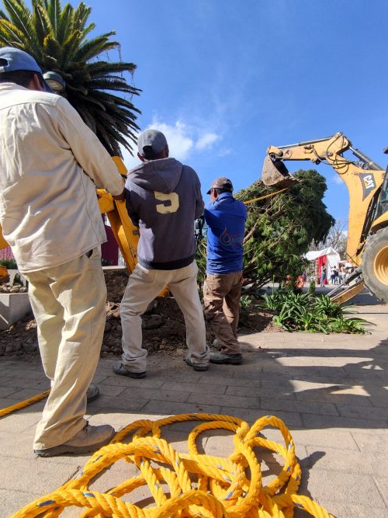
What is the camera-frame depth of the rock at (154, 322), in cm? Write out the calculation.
Opposite edges: (141, 323), (164, 320)
True size parallel to the image plane ≈ 27.0 cm
Size in the image = √((164 - 141)² + (323 - 320)²) = 23 px
Focal length ≈ 320 px
Distance from the camera = focal length · true size / size in the image = 320 · 27.0 / 23 = 375.7 cm
